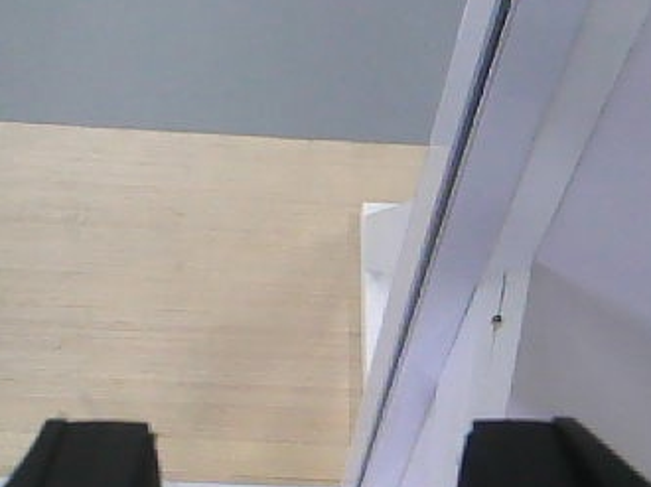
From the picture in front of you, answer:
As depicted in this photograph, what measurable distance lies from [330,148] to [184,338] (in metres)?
0.377

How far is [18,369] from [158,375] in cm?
16.2

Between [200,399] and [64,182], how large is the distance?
1.247 feet

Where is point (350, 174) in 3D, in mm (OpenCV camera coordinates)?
(36, -98, 1386)

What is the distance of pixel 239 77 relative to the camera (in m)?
1.501

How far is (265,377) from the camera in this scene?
1.181m

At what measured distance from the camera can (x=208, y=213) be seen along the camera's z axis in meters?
1.322

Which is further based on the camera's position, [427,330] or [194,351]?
[194,351]

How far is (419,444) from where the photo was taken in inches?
31.42

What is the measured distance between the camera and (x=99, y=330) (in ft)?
3.918

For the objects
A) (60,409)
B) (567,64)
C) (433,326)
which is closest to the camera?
(567,64)

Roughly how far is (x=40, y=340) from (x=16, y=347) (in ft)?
0.093

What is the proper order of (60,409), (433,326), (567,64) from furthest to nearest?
(60,409)
(433,326)
(567,64)

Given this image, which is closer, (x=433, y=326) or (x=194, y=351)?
(x=433, y=326)

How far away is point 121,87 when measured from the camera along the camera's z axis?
151.0 centimetres

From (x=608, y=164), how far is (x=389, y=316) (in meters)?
0.265

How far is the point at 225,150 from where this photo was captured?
1393 millimetres

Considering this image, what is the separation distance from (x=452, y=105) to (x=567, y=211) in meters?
0.090

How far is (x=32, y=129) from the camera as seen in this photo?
1381 mm

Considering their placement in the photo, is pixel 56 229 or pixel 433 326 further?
pixel 56 229

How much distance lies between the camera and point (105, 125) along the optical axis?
1.494 m

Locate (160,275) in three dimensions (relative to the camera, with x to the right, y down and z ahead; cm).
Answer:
(-21.1, 4.1, 125.5)

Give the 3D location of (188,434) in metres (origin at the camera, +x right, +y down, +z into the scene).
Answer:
(-0.157, 0.219, 1.126)
